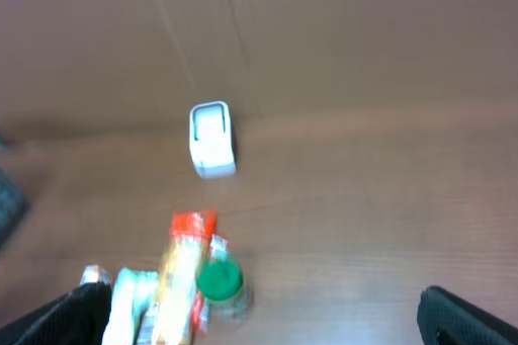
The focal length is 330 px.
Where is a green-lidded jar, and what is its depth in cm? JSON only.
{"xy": [220, 282], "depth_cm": 45.5}
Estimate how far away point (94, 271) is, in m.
0.55
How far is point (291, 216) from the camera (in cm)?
60.0
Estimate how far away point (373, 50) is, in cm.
64.6
